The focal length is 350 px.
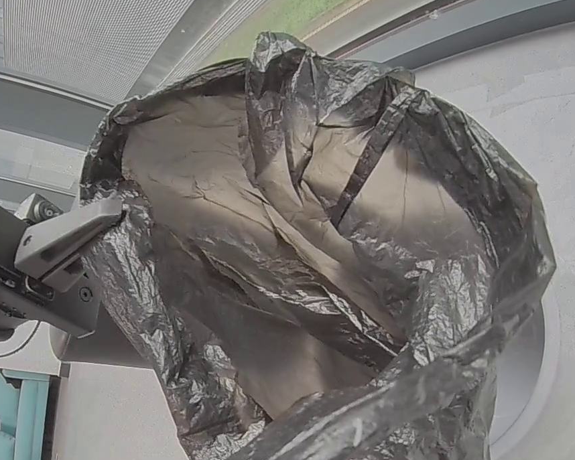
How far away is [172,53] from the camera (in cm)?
81.0

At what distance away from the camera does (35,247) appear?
0.152 metres

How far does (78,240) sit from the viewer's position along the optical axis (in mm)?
154

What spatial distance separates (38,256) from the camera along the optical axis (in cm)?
15.3

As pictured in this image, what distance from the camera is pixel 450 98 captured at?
1.935 ft

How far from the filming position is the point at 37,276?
16.3 centimetres

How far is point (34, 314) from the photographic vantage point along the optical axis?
16.6 cm

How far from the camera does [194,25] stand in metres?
0.710
